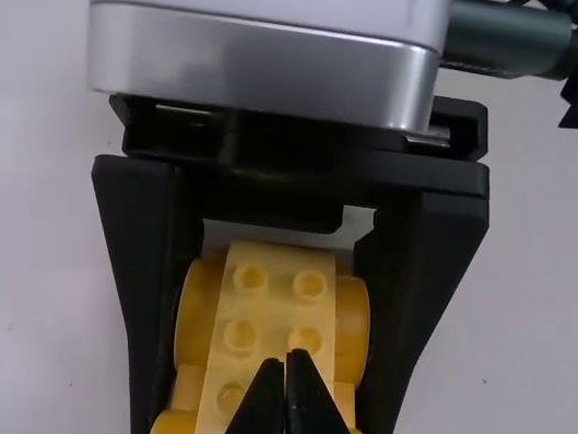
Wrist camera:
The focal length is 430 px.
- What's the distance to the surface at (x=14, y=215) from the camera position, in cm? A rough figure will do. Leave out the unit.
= 16
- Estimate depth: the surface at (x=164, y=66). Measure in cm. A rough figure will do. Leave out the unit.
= 7
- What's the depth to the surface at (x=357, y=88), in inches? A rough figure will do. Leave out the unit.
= 3
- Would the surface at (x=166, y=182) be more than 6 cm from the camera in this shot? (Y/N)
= Y
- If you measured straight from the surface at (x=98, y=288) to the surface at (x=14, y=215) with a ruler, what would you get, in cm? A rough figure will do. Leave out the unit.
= 5
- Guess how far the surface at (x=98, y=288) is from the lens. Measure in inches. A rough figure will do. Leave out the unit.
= 6
